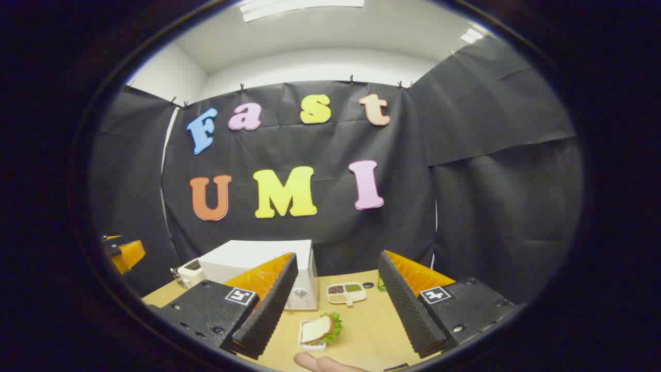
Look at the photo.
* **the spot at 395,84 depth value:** 100 cm
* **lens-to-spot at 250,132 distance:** 88 cm
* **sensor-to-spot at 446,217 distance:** 78 cm
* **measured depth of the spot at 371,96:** 96 cm
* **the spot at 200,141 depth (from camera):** 80 cm
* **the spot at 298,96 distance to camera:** 93 cm
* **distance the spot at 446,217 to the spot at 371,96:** 102 cm
